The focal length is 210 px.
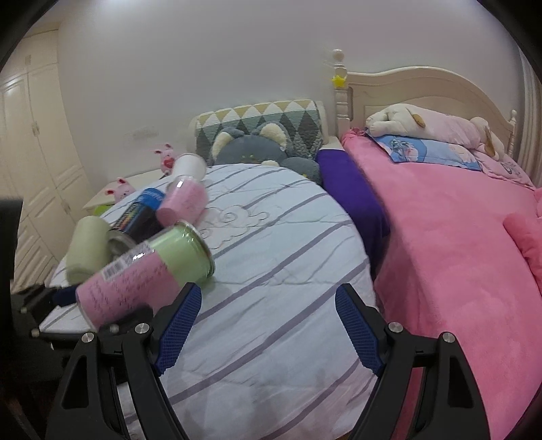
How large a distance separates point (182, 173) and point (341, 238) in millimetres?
289

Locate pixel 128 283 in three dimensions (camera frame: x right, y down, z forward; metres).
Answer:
(-0.111, 0.041, 0.137)

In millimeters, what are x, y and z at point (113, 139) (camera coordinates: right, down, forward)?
(-1198, -721, 1186)

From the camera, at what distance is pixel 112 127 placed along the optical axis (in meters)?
1.115

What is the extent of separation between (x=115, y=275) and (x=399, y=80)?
1.370 metres

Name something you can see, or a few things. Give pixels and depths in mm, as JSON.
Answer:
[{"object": "quilt", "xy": [288, 244], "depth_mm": 241}]

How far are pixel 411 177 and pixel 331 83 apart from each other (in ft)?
2.272

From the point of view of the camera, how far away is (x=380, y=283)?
1.786 ft

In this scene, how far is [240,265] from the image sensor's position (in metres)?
0.224

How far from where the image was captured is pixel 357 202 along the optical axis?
21.16 inches

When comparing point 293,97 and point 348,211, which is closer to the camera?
point 348,211

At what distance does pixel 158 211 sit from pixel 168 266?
138 mm

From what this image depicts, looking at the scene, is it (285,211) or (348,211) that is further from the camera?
(348,211)

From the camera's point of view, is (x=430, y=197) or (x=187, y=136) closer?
(x=430, y=197)

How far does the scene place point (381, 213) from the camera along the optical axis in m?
0.515

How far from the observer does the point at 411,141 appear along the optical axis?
0.733 meters

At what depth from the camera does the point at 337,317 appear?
16.1 cm

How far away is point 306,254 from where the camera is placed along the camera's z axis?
0.224 meters
